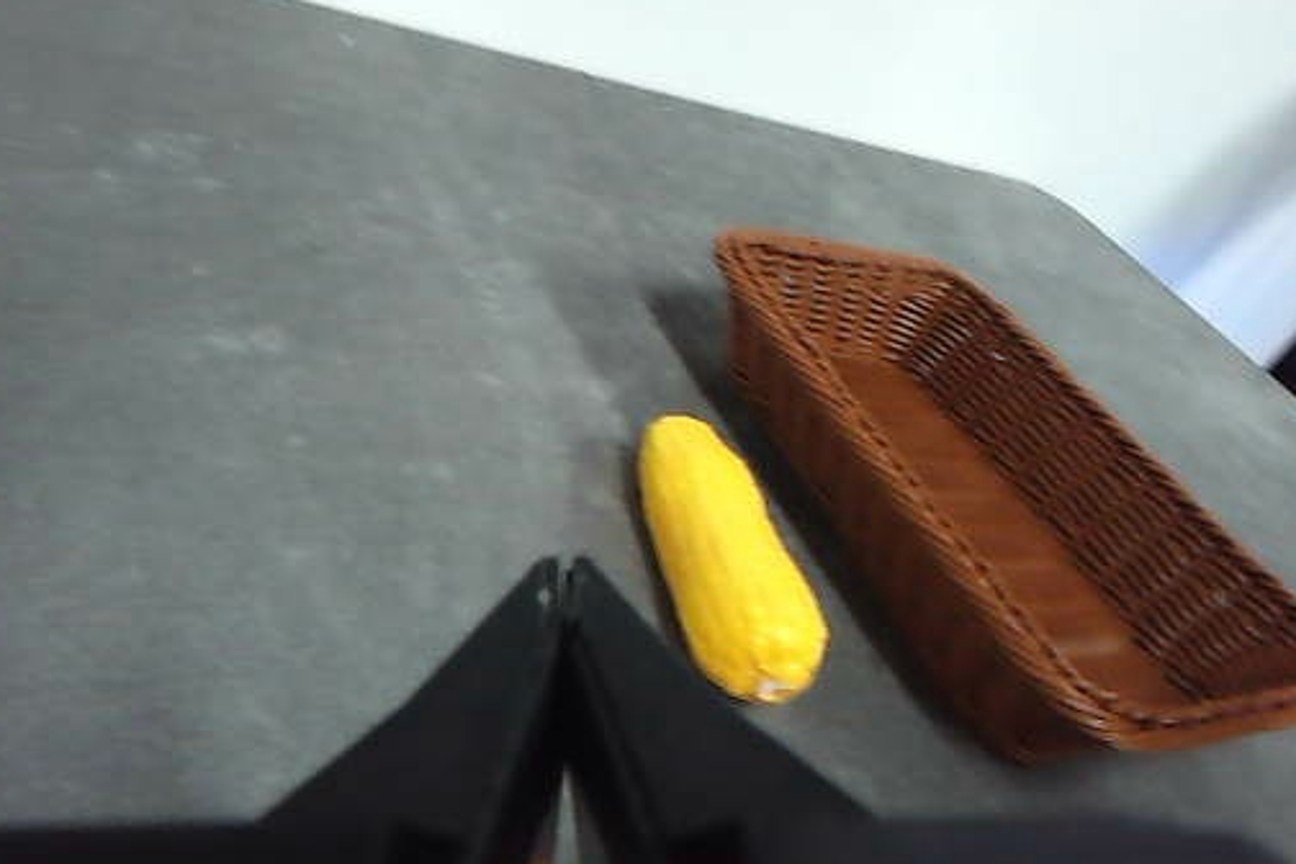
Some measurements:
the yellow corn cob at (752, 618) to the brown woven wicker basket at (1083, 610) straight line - 22.9 cm
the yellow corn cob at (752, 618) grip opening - 4.2 cm
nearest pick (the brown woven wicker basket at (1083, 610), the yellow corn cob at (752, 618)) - The yellow corn cob
